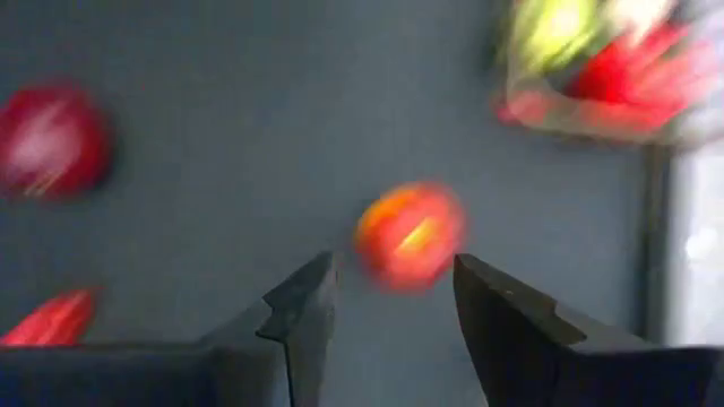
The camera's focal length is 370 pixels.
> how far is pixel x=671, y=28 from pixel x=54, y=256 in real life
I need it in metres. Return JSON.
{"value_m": 0.611}
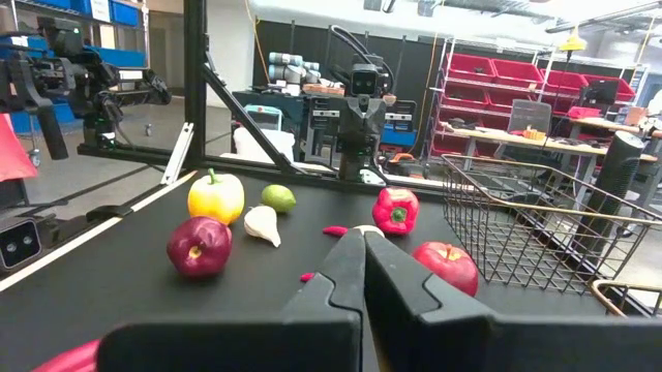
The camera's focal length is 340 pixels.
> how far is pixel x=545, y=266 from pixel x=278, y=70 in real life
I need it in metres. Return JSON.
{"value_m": 3.110}
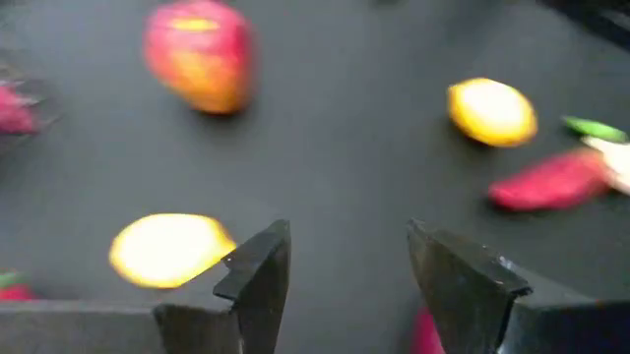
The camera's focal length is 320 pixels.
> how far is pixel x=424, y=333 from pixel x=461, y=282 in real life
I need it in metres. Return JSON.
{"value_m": 0.160}
